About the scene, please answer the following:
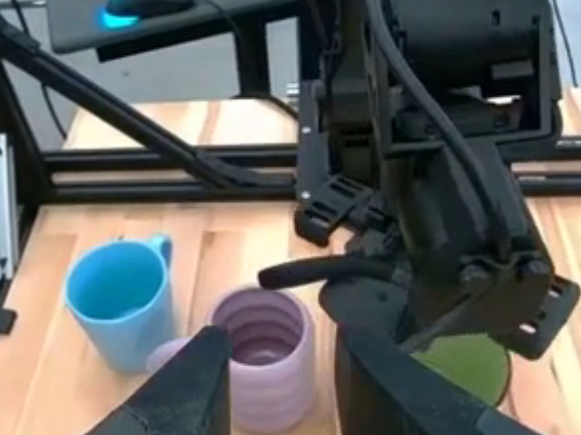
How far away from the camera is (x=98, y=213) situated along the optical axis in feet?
2.347

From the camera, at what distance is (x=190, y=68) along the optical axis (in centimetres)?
218.2

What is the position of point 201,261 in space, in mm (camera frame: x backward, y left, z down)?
(-661, 93, 45)

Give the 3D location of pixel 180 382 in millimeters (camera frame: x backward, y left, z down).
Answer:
(-80, 14, 21)

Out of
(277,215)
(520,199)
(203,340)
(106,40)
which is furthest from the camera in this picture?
(106,40)

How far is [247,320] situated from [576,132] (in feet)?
1.563

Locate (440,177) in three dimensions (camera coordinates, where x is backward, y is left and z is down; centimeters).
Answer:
(-29.5, -6.6, -1.7)

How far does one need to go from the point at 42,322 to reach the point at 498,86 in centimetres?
48.8

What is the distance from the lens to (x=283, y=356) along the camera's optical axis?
532 millimetres

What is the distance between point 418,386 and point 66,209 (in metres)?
0.698

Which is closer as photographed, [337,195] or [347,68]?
[337,195]

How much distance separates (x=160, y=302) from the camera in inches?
20.62

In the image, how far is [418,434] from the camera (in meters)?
0.072

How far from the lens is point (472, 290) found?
28.3 centimetres

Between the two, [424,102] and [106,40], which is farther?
[106,40]

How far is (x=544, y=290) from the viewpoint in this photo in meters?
0.297

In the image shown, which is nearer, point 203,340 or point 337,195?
point 203,340

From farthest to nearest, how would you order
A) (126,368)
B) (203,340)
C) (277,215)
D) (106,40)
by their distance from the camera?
1. (106,40)
2. (277,215)
3. (126,368)
4. (203,340)

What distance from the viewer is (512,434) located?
0.070m

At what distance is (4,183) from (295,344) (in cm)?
36.4

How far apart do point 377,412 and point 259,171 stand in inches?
26.38

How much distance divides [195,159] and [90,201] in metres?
0.142

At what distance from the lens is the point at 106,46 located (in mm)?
887
